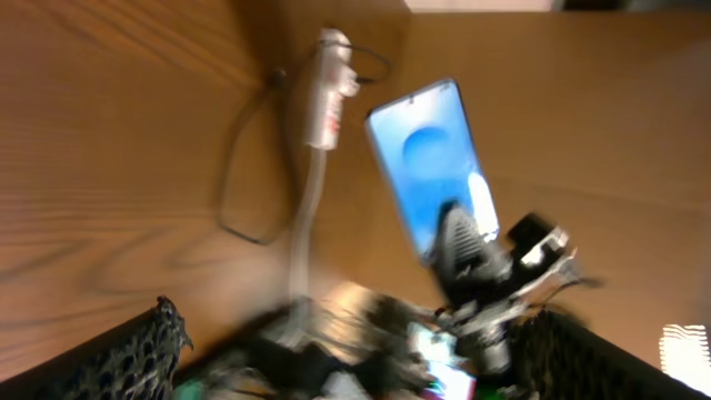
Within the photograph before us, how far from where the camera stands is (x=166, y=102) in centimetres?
38.5

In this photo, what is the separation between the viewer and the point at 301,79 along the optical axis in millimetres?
602

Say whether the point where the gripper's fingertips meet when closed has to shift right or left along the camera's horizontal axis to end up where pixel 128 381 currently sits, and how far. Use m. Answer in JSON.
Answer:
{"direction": "left", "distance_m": 0.050}

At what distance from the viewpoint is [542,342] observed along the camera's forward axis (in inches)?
3.57

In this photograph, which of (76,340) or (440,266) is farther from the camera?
(76,340)

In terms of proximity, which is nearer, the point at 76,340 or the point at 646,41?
the point at 76,340

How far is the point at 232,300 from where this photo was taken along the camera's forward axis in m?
0.554

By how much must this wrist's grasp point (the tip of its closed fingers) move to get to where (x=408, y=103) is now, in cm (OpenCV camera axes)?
(4.0, -10.9, 18.9)

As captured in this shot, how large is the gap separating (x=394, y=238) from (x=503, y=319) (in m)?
0.708

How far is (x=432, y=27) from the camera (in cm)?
97.5

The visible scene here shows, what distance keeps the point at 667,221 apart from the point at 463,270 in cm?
71.8

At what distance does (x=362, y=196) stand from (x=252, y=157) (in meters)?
0.458

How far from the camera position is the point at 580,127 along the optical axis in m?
0.828

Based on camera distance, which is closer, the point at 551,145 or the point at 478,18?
the point at 551,145

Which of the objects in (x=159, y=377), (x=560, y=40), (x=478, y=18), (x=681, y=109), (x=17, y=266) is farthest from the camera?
(x=478, y=18)

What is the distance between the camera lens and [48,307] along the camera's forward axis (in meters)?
0.318

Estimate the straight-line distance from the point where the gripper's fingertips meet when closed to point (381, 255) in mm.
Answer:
991

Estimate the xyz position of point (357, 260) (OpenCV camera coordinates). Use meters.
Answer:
(-0.004, 0.168, 1.005)

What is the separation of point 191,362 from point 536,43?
3.154 ft

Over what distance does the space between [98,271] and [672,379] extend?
1.402 feet

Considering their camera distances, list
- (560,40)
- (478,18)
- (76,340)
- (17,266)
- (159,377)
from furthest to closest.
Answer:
(478,18)
(560,40)
(76,340)
(17,266)
(159,377)

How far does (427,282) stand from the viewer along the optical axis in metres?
1.009

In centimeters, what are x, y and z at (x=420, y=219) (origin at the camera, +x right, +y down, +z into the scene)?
(5.4, 1.7, 31.6)

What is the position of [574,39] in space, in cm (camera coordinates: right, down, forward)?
(49.7, -36.9, 82.2)

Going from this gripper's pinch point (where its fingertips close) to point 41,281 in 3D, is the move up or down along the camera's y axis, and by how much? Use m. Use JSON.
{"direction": "down", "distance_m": 0.037}

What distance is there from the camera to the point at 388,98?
38.69 inches

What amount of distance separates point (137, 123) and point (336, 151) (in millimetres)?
440
